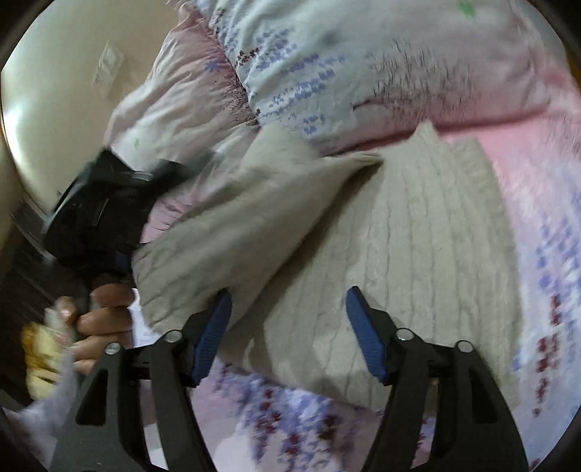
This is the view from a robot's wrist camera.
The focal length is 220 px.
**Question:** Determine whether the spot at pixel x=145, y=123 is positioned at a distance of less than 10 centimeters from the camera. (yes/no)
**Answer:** No

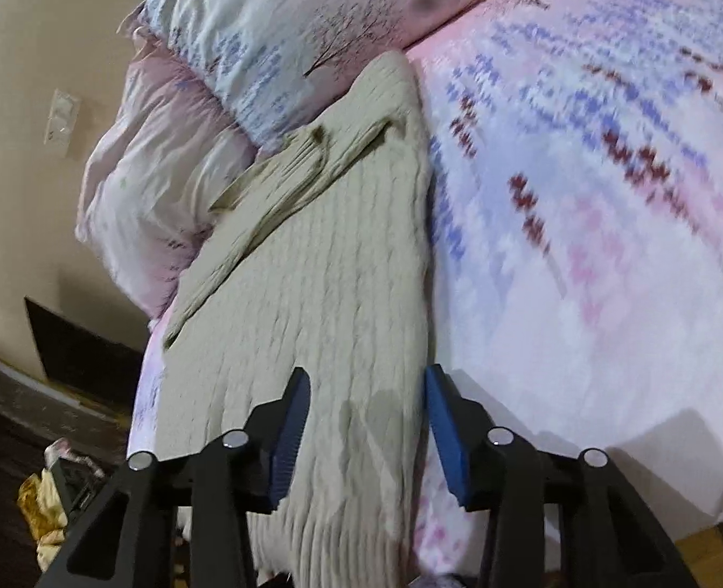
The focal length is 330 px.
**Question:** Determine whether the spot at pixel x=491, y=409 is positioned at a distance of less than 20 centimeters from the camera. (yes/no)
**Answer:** Yes

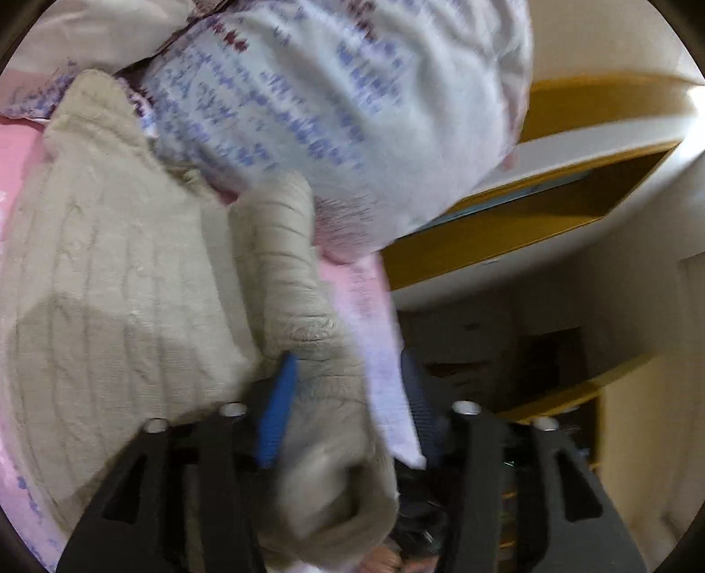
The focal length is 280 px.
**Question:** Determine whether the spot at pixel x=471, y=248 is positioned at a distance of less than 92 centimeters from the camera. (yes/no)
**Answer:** No

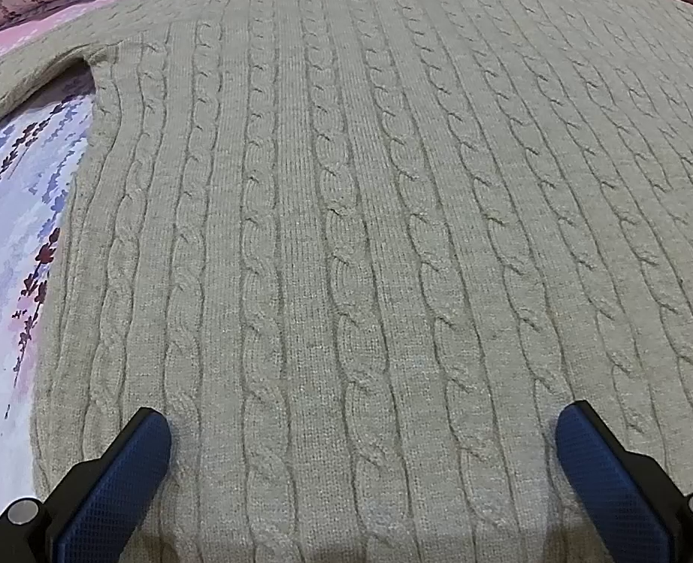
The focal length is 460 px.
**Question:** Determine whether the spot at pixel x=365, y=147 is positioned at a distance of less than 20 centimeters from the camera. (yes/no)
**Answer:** Yes

